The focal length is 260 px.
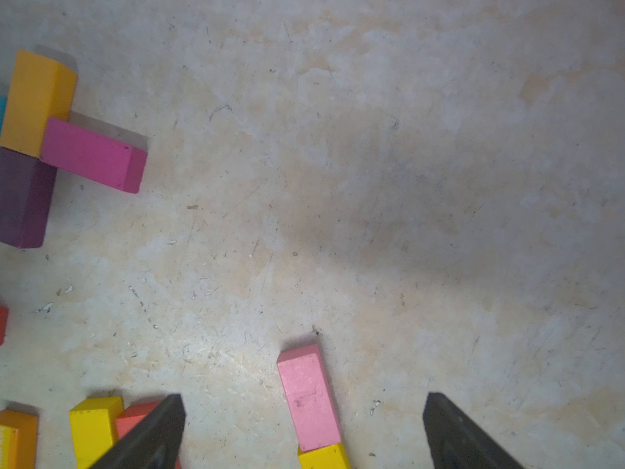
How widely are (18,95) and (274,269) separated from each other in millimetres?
190

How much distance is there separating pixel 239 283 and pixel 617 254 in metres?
0.25

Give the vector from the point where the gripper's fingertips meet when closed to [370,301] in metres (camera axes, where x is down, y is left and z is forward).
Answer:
(-0.011, -0.041, 0.085)

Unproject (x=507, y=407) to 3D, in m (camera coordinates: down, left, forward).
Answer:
(0.110, -0.133, 0.178)

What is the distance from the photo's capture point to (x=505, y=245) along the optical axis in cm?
17.4

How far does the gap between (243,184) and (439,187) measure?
12.9 cm

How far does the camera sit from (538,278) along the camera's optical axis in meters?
0.17

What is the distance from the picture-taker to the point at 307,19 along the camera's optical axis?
0.17 m

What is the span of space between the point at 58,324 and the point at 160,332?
0.08m

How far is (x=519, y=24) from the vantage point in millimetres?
170

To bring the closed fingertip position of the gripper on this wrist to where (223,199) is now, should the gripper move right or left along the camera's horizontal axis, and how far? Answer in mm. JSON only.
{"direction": "left", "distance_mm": 60}

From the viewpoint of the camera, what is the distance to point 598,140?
0.561ft

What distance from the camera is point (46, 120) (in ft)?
0.54

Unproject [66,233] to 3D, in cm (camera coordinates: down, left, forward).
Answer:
(0.0, 17.4, 18.2)

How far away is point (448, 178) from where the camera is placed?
0.571 feet

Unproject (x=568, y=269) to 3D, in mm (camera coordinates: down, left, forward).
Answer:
(22, -167, 174)

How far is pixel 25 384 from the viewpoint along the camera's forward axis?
188 mm

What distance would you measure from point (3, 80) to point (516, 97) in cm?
34.1

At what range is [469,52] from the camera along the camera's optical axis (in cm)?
17.1

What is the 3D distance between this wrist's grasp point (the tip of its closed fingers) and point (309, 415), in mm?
94

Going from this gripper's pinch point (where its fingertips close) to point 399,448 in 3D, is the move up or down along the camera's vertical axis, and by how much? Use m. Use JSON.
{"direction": "down", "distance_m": 0.086}

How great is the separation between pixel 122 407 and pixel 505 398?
0.27 meters
